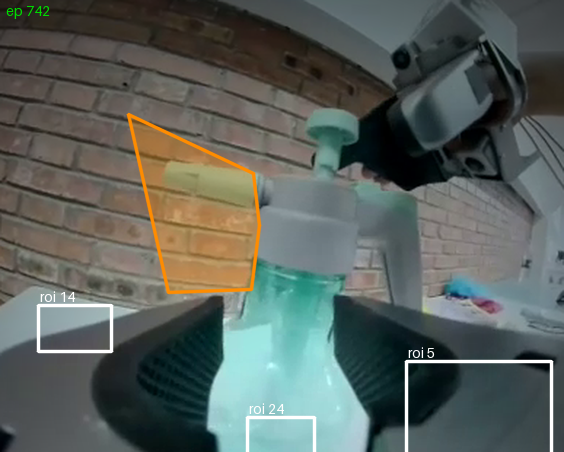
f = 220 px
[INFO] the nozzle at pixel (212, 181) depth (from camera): 13.2 centimeters
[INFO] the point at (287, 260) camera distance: 13.1 centimeters
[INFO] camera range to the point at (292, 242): 13.0 centimeters
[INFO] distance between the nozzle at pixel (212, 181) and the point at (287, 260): 6.7 centimeters
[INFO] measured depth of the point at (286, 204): 13.2 centimeters
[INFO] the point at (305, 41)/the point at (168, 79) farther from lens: the point at (305, 41)
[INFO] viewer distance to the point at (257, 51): 42.1 centimeters
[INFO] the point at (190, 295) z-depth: 43.6 centimeters
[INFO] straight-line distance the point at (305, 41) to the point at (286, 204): 57.8 centimeters
